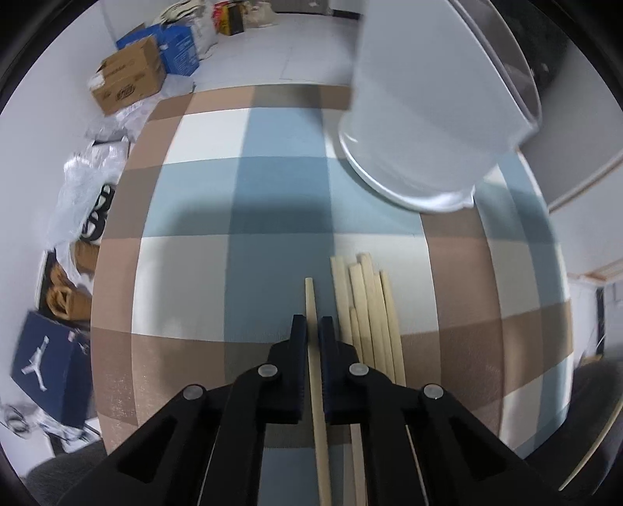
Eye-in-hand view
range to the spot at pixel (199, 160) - 152 mm.
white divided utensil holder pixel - (435, 117)
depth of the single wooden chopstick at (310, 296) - 131 mm.
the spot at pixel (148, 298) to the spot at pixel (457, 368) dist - 198 mm.
